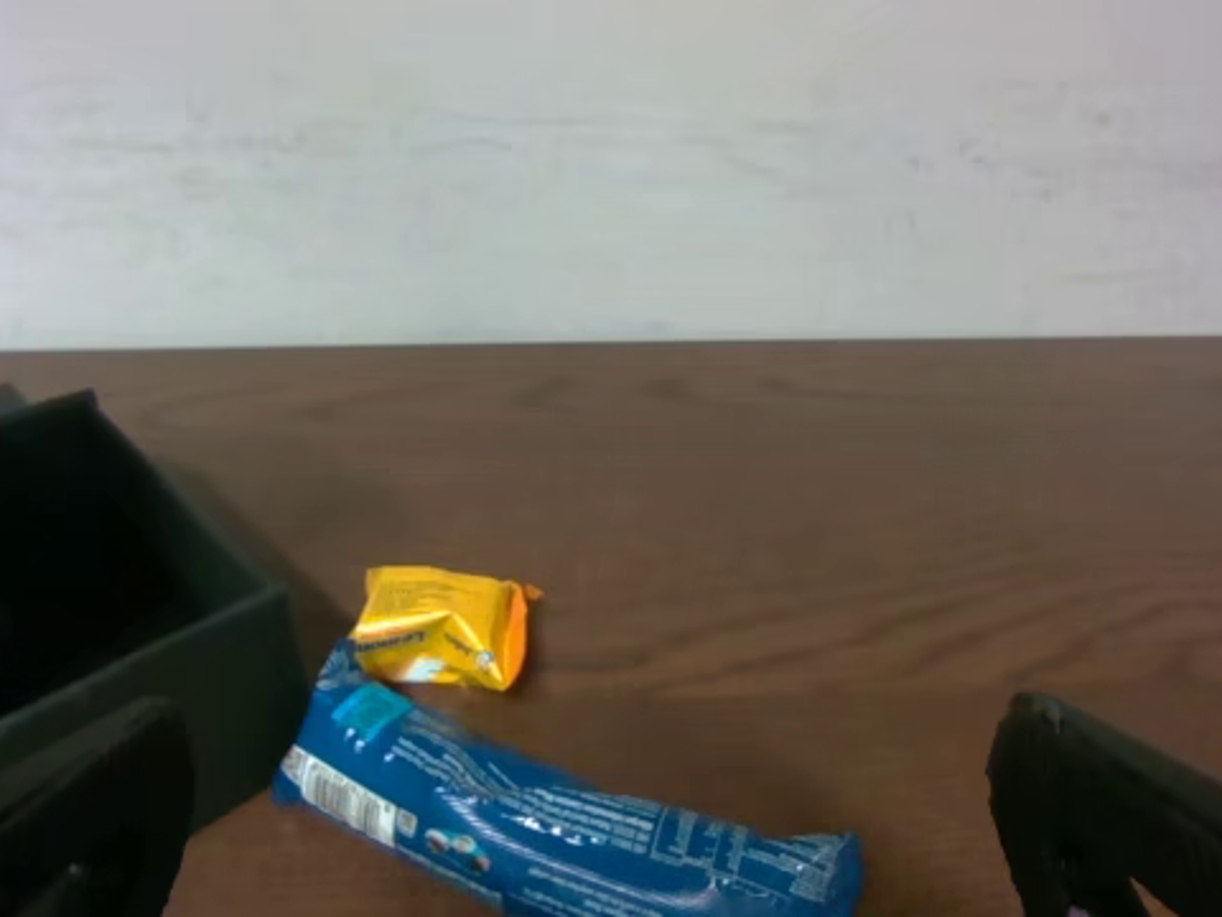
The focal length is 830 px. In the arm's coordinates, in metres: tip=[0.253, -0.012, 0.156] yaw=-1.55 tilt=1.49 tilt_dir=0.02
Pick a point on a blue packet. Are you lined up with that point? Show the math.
Blue packet: at (556, 849)
Going straight down, the gripper lands: below the picture
Offset right in the picture ≈ -0.010 m
Offset up in the picture ≈ 0.076 m
Picture right, in the arm's axes = (cos(yaw), sin(yaw)) = (cos(-1.55), sin(-1.55)) = (0.021, -1.000)
Picture up, in the arm's axes = (-sin(yaw), cos(yaw)) = (1.000, 0.021)
Move = offset right × picture right + offset up × picture up = -0.010 × (0.021, -1.000) + 0.076 × (1.000, 0.021) = (0.076, 0.012) m
Target = tip + move = (0.253, -0.012) + (0.076, 0.012) = (0.329, 0.000) m
Distance to move = √(0.076² + 0.012²) = 0.077 m
Lined up (within 0.02 m)? 0.077 ≥ 0.02, so no
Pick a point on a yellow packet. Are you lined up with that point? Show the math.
Yellow packet: at (436, 635)
Going straight down, the gripper lands: below the picture
Offset right in the picture ≈ -0.059 m
Offset up in the picture ≈ 0.169 m
Picture right, in the arm's axes = (cos(yaw), sin(yaw)) = (cos(-1.55), sin(-1.55)) = (0.021, -1.000)
Picture up, in the arm's axes = (-sin(yaw), cos(yaw)) = (1.000, 0.021)
Move = offset right × picture right + offset up × picture up = -0.059 × (0.021, -1.000) + 0.169 × (1.000, 0.021) = (0.168, 0.063) m
Target = tip + move = (0.253, -0.012) + (0.168, 0.063) = (0.421, 0.051) m
Distance to move = √(0.168² + 0.063²) = 0.179 m
Lined up (within 0.02 m)? 0.179 ≥ 0.02, so no
